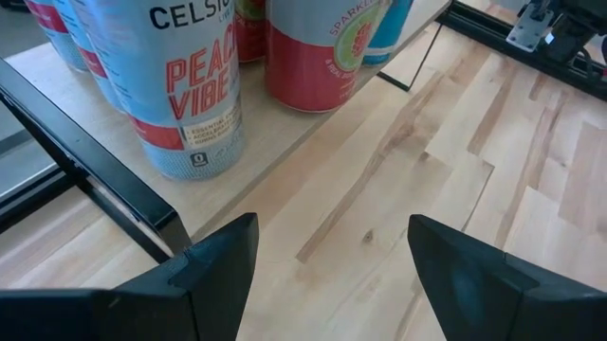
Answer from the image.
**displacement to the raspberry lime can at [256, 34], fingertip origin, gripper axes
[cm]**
Left 4.5 centimetres, up 7.4 centimetres and forward 13.8 centimetres

